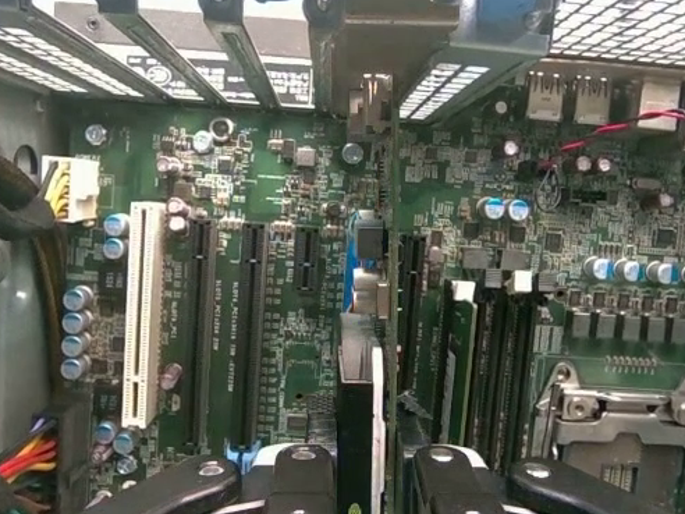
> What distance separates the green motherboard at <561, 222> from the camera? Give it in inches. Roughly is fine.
Roughly 9 in
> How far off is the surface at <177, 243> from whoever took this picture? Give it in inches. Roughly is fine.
Roughly 8 in
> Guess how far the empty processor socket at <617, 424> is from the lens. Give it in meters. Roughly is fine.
Roughly 0.22 m
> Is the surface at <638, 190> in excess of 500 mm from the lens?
No
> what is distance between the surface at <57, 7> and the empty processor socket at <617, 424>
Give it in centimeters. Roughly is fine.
Roughly 24 cm
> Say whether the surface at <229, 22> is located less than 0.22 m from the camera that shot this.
Yes
